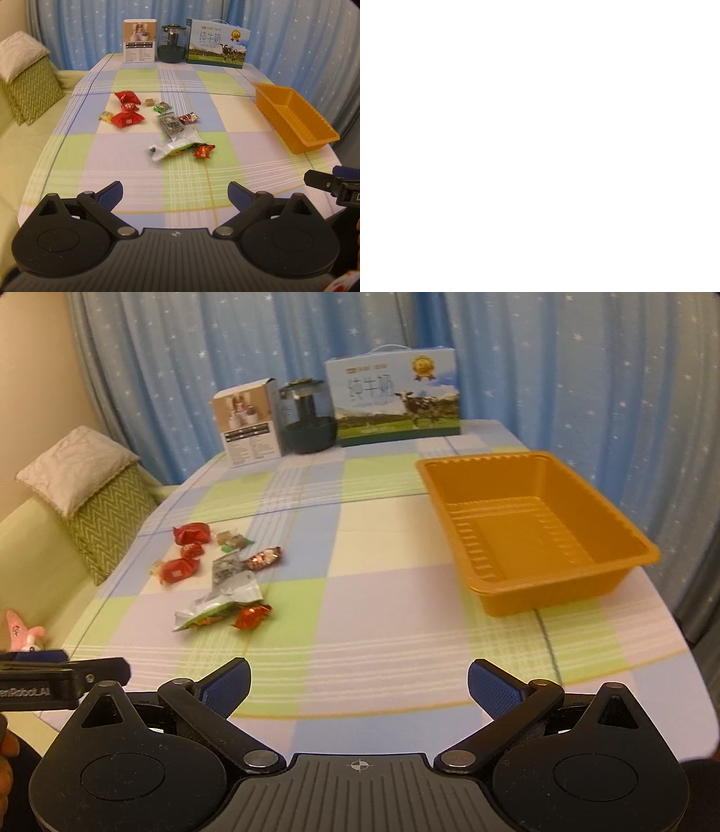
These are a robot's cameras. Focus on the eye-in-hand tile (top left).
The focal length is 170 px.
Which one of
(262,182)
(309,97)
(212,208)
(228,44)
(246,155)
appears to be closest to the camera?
(212,208)

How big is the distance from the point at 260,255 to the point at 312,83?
1311 millimetres

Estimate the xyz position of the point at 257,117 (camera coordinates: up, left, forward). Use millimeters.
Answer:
(69, -231, 437)

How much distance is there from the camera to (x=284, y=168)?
0.311 meters

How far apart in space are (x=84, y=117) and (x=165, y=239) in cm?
39.9

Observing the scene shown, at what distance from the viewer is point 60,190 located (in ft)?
0.771

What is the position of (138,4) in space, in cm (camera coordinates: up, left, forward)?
(79.9, 21.8, 71.9)

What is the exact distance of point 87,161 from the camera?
28.6 cm

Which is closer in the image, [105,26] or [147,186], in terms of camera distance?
[147,186]

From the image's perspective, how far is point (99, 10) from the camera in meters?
0.732

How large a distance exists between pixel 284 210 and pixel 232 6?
102.1 centimetres

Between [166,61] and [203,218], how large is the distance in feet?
2.053

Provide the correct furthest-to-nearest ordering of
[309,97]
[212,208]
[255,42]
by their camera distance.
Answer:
1. [309,97]
2. [255,42]
3. [212,208]

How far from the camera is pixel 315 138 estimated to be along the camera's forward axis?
39.7cm

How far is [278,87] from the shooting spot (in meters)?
0.475

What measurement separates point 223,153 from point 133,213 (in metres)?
0.205

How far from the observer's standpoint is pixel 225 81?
57.3 centimetres

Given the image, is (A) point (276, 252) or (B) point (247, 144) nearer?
(A) point (276, 252)

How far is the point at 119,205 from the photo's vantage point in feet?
0.777

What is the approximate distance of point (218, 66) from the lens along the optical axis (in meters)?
0.685

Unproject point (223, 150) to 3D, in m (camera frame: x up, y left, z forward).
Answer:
(-0.017, -0.097, 0.336)

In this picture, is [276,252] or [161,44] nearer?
[276,252]

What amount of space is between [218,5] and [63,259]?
3.150 feet
